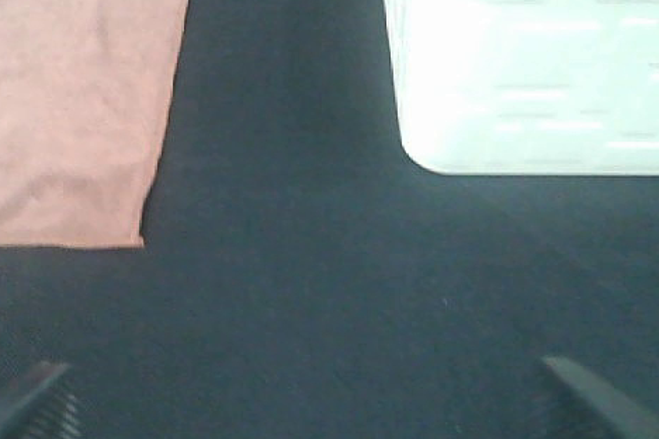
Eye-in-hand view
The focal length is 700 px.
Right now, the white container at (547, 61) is 0.287 meters from the gripper tips.
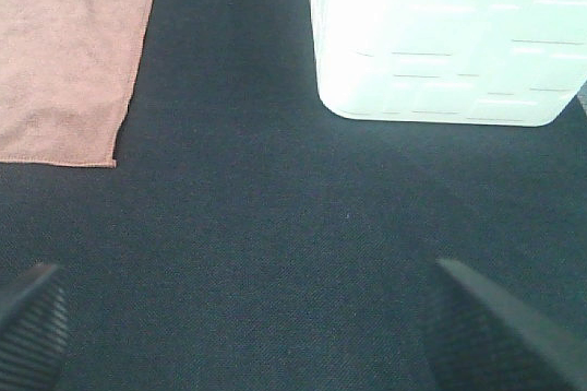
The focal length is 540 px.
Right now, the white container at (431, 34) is 0.289 meters from the gripper tips.
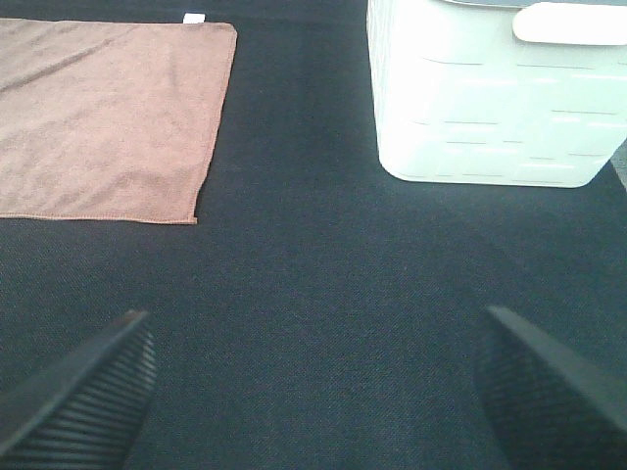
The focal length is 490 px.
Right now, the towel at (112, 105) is 0.448 meters from the gripper tips.
